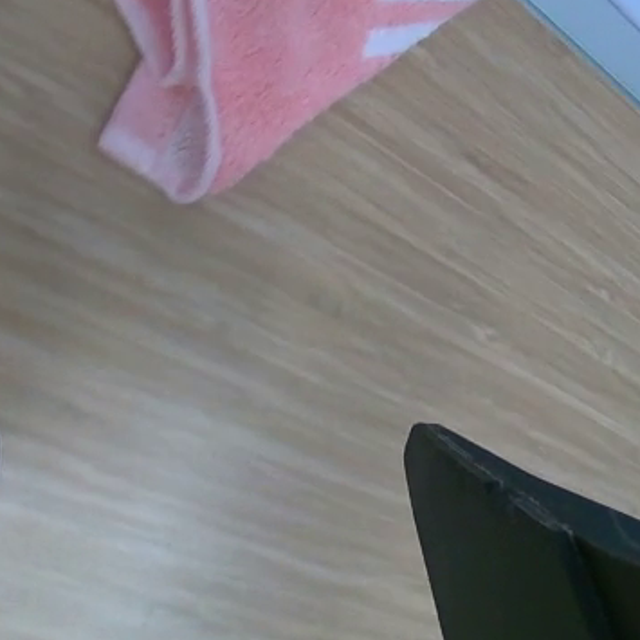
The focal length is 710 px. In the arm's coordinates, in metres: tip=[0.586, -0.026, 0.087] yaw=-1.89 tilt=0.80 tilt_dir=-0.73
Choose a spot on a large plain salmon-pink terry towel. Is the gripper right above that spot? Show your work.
Large plain salmon-pink terry towel: at (260, 11)
Spot straight below the gripper: (123, 373)
Error right in the image: about 0.027 m
Error up in the image: about 0.095 m
Image right, in the arm's axes = (cos(yaw), sin(yaw)) = (cos(-1.89), sin(-1.89)) = (-0.314, -0.949)
Image up, in the arm's axes = (-sin(yaw), cos(yaw)) = (0.949, -0.314)
Move = error right * image right + error up * image up = 0.027 * (-0.314, -0.949) + 0.095 * (0.949, -0.314) = (0.082, -0.055) m
New position = tip + move = (0.586, -0.026) + (0.082, -0.055) = (0.668, -0.081) m
Length of the move = sqrt(0.082^2 + (-0.055)^2) = 0.099 m
Lined up (within 0.02 m)? 0.099 >= 0.02, so no
